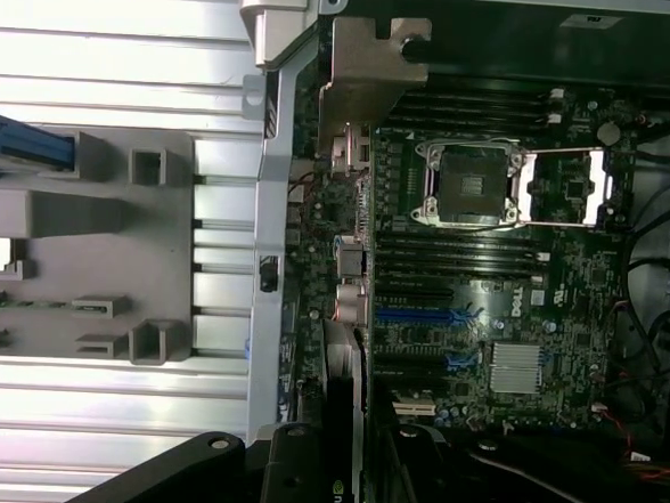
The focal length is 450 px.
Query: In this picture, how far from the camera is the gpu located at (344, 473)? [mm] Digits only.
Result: 126
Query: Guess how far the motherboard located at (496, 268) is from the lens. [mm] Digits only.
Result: 395
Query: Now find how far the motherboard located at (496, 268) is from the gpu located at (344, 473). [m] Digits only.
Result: 0.306
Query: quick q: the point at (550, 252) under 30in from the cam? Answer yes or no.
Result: Yes
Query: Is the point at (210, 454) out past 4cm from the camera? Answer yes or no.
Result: Yes
